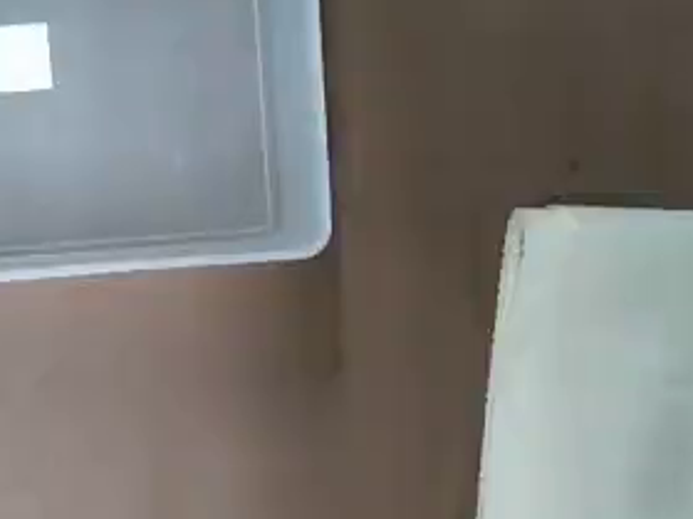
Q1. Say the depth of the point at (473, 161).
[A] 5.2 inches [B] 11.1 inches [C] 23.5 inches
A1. [C] 23.5 inches

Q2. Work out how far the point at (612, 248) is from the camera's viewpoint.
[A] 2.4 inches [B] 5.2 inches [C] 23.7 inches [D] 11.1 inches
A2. [C] 23.7 inches

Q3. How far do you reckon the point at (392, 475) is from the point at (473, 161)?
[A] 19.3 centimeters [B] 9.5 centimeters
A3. [A] 19.3 centimeters

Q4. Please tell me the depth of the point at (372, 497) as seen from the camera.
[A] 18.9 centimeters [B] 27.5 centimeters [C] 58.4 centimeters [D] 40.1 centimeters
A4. [C] 58.4 centimeters

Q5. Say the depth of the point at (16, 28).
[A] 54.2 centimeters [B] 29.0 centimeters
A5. [A] 54.2 centimeters

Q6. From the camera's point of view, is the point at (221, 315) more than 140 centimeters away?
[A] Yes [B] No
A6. [B] No

